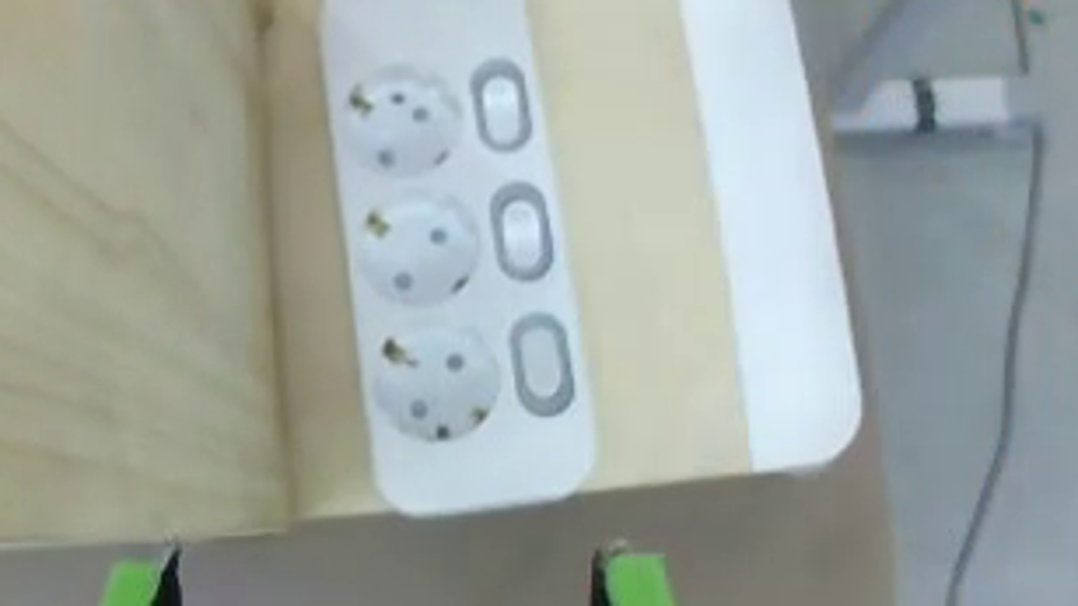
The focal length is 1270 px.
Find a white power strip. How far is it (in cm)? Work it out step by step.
Pixel: (453, 222)
Endpoints: (346, 253), (561, 222)
Apparent size = √((561 − 346)² + (253 − 222)²) = 217 px
Actual size ≈ 6.8 cm
Distance = focal length × actual size ÷ apparent size = 1270 × 6.8 ÷ 217 = 39.8 cm
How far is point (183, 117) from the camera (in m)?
0.306
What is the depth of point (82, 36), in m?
0.220
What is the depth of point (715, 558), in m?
0.453
